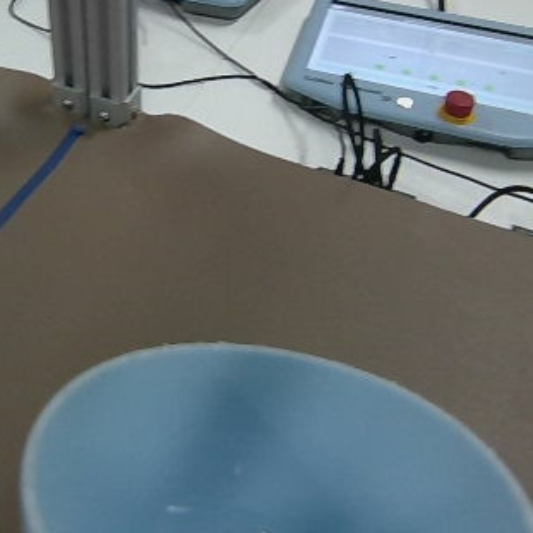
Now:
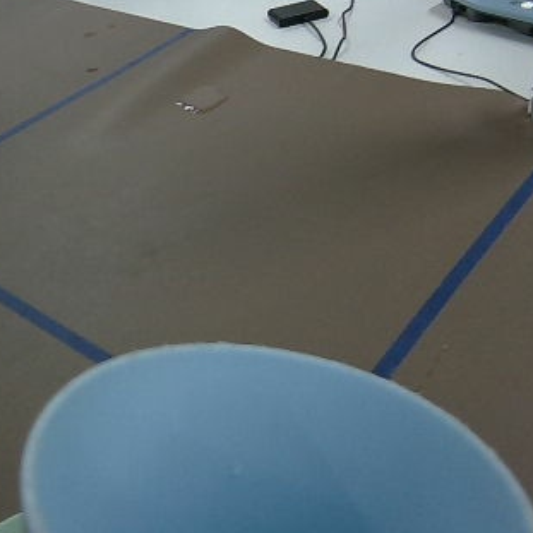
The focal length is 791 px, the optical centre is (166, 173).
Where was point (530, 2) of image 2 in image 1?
out of view
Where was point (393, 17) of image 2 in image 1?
out of view
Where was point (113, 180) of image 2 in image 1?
out of view
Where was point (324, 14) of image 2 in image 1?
out of view
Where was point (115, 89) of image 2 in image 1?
out of view
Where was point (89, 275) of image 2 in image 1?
out of view
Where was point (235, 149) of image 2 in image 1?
out of view
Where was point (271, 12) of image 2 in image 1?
out of view
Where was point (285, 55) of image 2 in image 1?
out of view
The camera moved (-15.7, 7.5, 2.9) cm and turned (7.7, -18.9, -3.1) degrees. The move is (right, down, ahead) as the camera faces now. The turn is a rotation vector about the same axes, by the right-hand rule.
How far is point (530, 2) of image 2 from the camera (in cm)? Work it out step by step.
In image 1: out of view, so can't triangulate
Depth by eye ~ 98.1 cm
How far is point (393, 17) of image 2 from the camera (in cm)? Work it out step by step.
In image 1: out of view, so can't triangulate
Depth by eye ~ 106.1 cm
